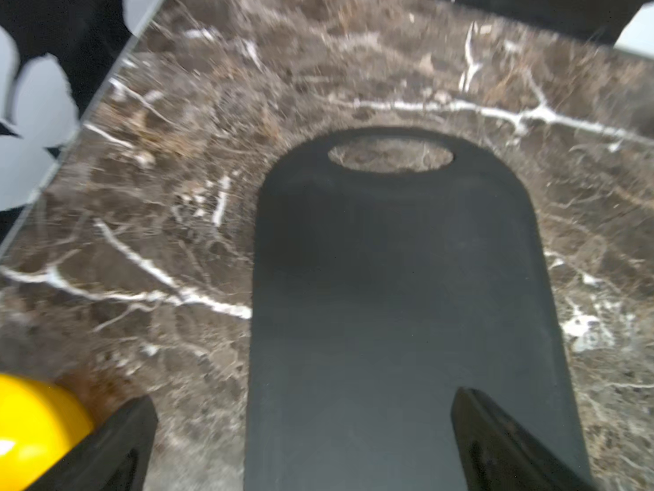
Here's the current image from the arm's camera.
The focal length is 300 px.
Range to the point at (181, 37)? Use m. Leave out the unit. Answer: 0.257
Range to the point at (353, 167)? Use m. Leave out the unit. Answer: 0.240
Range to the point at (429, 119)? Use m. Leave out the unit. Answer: 0.259
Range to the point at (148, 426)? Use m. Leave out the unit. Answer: 0.088
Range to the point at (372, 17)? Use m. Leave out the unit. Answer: 0.282
